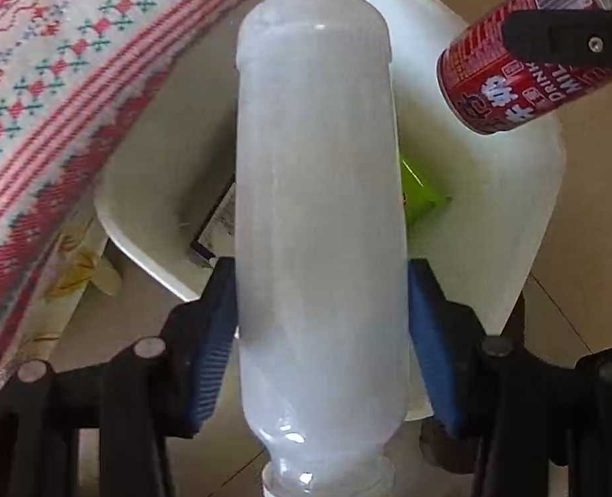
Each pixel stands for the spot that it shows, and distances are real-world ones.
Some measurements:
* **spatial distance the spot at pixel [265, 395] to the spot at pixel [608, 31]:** 13.7 cm
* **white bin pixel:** [499, 253]
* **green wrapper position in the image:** [423, 194]
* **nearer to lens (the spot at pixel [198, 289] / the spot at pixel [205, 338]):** The spot at pixel [205, 338]
